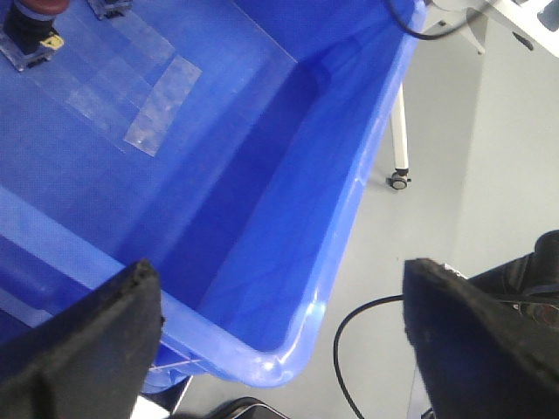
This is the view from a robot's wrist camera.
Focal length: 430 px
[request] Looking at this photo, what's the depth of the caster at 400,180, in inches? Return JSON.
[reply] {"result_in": 63.5}
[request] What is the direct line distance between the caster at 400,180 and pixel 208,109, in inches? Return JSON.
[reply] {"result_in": 50.1}
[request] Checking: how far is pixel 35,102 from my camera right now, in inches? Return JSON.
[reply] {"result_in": 14.2}
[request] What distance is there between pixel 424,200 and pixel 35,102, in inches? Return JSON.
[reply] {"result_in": 59.5}
